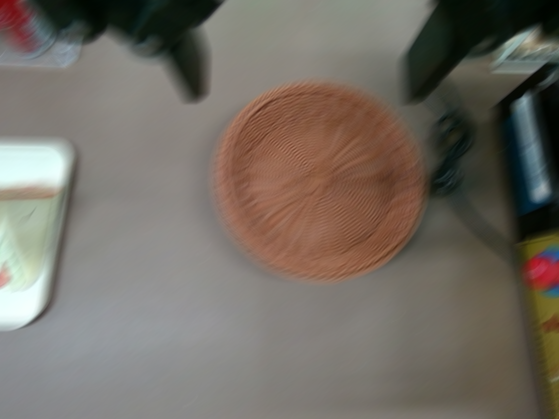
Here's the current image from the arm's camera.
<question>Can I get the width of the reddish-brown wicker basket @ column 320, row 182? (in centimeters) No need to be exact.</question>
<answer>About 29 cm</answer>
